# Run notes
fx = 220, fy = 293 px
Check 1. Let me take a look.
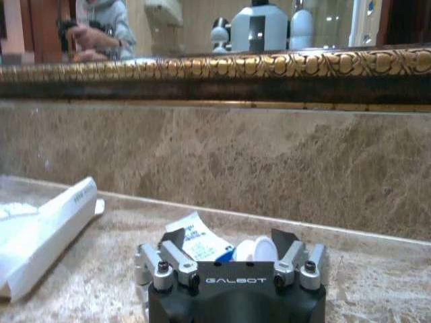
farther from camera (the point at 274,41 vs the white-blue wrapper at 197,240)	The point at 274,41
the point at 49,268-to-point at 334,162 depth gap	2.8 inches
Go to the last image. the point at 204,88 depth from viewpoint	13.0 inches
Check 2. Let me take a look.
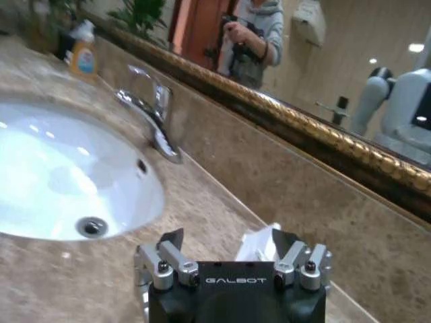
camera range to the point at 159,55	27.5 inches
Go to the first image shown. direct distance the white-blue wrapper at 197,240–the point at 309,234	5.9 inches
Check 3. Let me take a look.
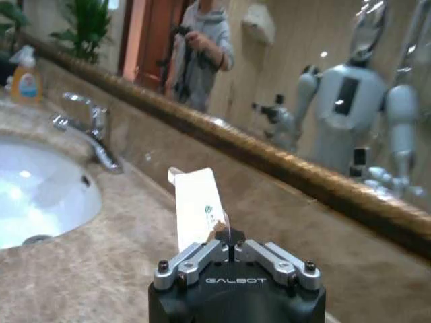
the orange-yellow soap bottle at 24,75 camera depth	35.3 inches
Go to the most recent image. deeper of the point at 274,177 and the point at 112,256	The point at 274,177
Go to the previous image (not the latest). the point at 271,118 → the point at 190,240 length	9.4 inches
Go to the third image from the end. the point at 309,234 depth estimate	11.5 inches
